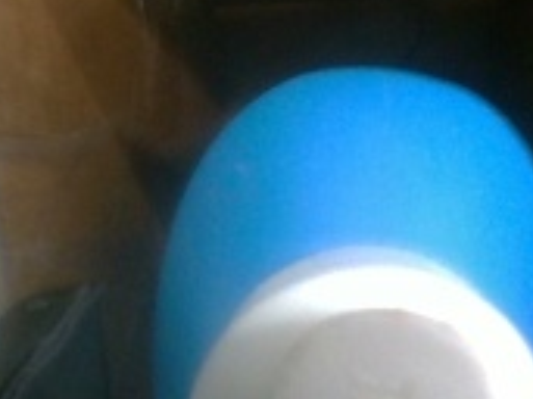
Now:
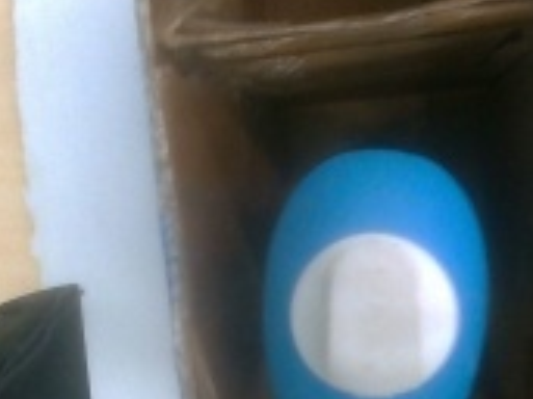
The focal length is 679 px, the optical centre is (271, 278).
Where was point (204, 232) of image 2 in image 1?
[54, 204]
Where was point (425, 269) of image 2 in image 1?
[481, 333]
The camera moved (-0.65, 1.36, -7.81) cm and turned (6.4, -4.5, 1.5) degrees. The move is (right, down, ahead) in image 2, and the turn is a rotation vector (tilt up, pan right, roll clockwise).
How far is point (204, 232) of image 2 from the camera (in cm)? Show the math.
In image 1: (54, 204)
Lens distortion: small
With the camera's turn undone = (54, 204) rotated by (-6.4, 4.5, -1.5) degrees = (112, 286)
Disparity in x = 112 − 204 = -92 px
Pixels from centre = 112 − 271 = -159 px
Depth = (focal length × move right − pixels from centre × move ahead) / disparity = (679 × (-0.65) − (-159) × (-7.81)) / (-92) = (-441.35 − 1241.79) / (-92) = -1683.14 / (-92) = 18.3 cm
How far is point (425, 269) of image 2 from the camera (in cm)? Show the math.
In image 1: (481, 333)
Lens distortion: small
With the camera's turn undone = (481, 333) rotated by (-6.4, 4.5, -1.5) degrees = (547, 407)
Disparity in y = 407 − 269 = 138 px
Pixels from centre = 407 − 278 = 129 px
Depth = (focal length × move down − pixels from centre × move ahead) / disparity = (679 × 1.36 − 129 × (-7.81)) / 138 = (923.44 − (-1007.49)) / 138 = 1930.93 / 138 = 14.0 cm
